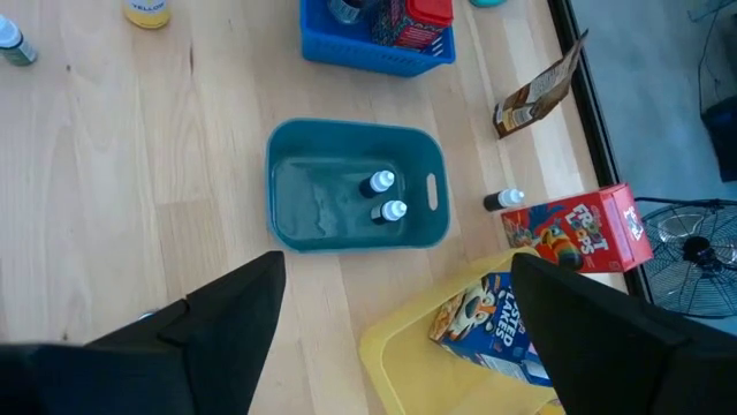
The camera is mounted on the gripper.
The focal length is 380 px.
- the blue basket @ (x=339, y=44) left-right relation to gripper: Left
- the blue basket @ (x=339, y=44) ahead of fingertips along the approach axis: 10.2 in
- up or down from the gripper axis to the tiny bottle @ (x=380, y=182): Down
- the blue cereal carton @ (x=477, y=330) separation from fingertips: 9.1 in
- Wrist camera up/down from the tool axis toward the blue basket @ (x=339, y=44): Up
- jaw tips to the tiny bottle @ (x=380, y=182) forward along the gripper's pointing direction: 8.6 in
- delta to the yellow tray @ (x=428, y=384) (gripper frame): 1.9 in right, 9.0 in down, 7.0 in forward
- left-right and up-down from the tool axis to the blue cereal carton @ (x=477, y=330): 3.1 in right, 5.9 in down
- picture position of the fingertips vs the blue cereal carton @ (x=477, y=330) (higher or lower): Higher
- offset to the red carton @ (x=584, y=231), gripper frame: 7.3 in right, 3.3 in down, 8.4 in forward
